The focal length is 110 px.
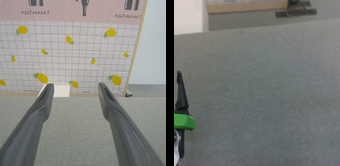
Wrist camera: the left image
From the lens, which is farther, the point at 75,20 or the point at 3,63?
the point at 3,63

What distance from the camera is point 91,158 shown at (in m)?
0.21

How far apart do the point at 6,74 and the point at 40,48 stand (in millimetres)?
354

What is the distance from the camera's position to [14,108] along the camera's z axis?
12.66 inches

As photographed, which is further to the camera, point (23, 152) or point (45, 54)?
point (45, 54)

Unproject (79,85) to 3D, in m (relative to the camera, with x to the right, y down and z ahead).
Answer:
(-0.031, 0.018, 0.913)

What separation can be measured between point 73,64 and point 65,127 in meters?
0.61

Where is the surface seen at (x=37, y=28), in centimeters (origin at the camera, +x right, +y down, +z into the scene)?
(-29.7, -35.3, 69.0)

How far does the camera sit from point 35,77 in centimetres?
84.6

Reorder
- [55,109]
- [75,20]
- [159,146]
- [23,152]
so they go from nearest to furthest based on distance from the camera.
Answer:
1. [23,152]
2. [159,146]
3. [55,109]
4. [75,20]

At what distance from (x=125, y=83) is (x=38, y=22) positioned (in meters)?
0.78

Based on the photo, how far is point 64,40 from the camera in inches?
29.18

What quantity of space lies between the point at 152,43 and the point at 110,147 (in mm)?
1050

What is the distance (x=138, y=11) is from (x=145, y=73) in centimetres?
60.1

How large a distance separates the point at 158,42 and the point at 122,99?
874 mm

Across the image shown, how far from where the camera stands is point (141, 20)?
0.74 metres

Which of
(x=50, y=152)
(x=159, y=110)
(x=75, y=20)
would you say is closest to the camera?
(x=50, y=152)

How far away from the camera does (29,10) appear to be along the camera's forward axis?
63.5cm

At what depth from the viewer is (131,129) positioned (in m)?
0.07

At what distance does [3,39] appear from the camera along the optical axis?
2.277 feet

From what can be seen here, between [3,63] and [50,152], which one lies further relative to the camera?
[3,63]

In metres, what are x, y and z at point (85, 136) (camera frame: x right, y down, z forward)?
(0.005, 0.118, 0.253)

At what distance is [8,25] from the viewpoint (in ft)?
2.15
